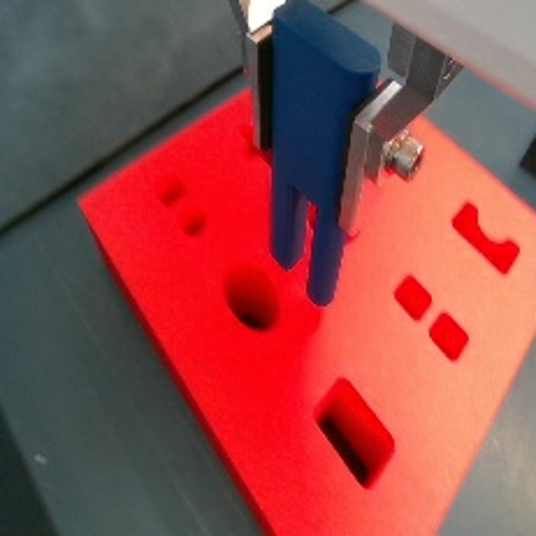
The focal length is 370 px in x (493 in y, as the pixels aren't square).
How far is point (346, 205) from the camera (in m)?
0.128
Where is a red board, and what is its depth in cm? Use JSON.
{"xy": [367, 411], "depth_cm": 18.4}
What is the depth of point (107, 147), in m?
0.296
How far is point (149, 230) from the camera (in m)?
0.216
